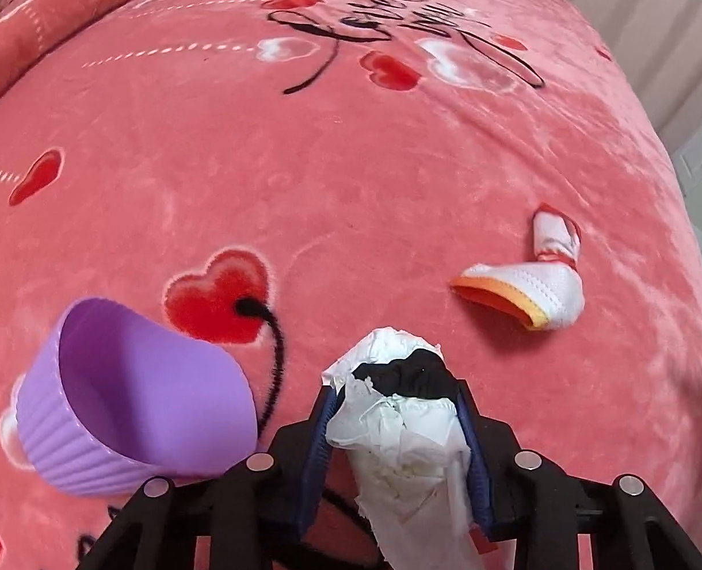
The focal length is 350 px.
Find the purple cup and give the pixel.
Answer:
[128, 400]

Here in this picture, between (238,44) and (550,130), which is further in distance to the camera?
(238,44)

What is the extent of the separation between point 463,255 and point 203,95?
0.217 metres

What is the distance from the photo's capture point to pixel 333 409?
102mm

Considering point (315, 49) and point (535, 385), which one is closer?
point (535, 385)

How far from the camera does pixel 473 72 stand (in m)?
0.269

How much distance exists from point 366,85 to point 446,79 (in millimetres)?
75

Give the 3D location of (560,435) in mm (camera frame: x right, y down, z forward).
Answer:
(90, 65, 124)

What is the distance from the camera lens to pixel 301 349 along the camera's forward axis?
0.139 m

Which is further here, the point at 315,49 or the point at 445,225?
the point at 315,49

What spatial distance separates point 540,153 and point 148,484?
0.281 m

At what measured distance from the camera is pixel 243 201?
173 mm

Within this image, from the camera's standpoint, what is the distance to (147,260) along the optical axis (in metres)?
0.153

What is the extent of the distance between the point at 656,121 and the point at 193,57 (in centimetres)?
194.8

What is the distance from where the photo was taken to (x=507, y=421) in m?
0.128

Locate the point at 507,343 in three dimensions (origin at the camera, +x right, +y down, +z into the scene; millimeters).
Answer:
(69, 25, 144)

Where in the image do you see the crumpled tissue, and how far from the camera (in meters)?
(404,470), 0.084 meters

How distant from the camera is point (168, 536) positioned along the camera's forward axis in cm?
5.3

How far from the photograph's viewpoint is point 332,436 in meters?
0.093
